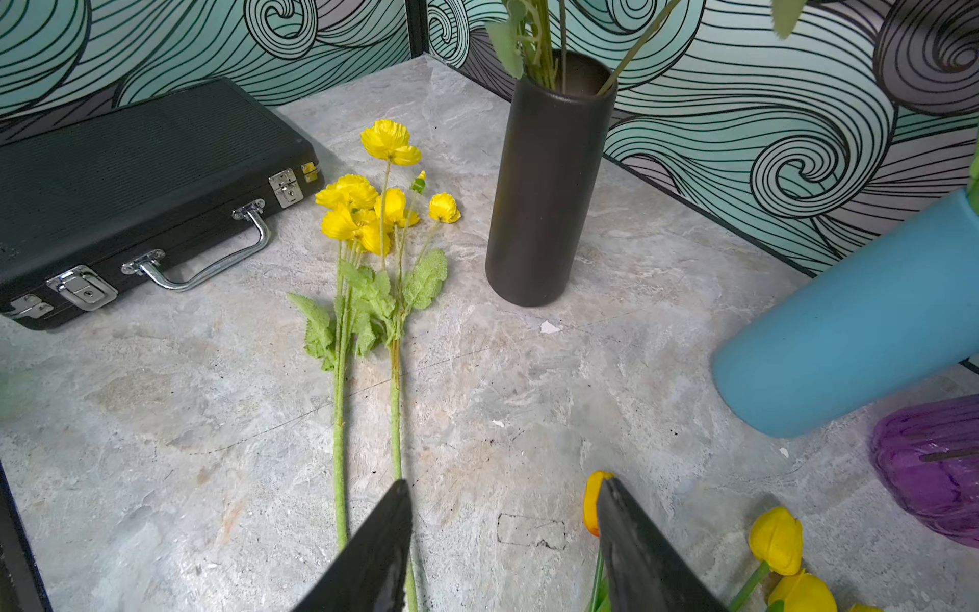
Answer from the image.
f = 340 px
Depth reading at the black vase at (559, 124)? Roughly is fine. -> It's 24 cm away.
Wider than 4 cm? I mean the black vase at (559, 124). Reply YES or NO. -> YES
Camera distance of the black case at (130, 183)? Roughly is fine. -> It's about 34 cm away.
